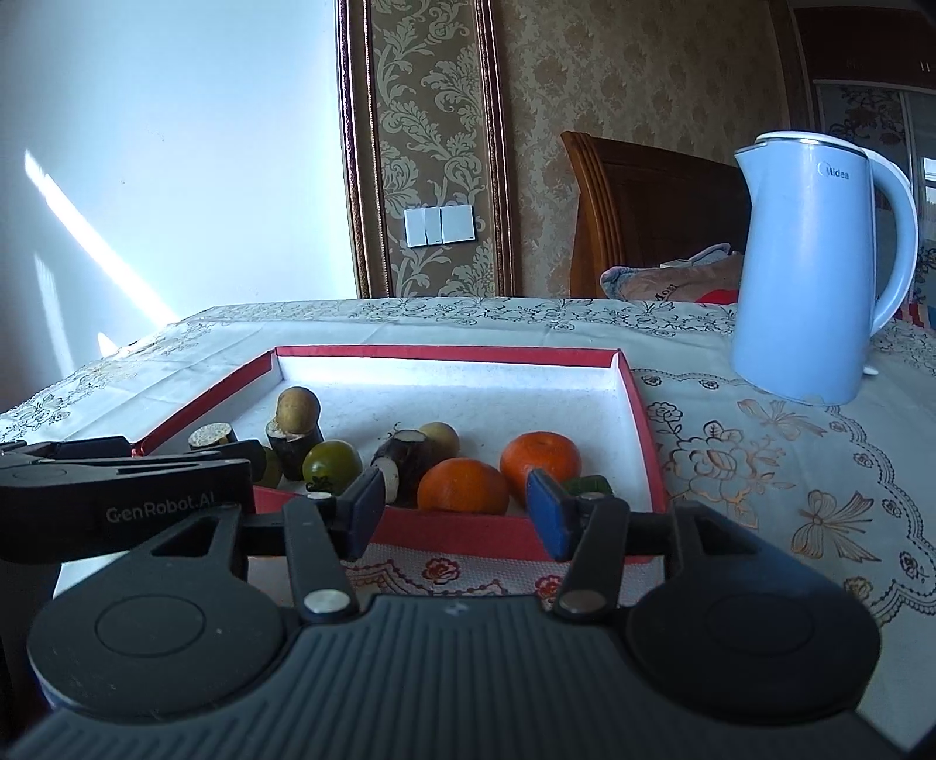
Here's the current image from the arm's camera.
Hit the kettle from its left side, as seen in the image: would it move toward the picture's middle? -> no
A crop window is centered on the orange at (460, 484). To re-center it on the kettle, which way should it slide, right or left? -> right
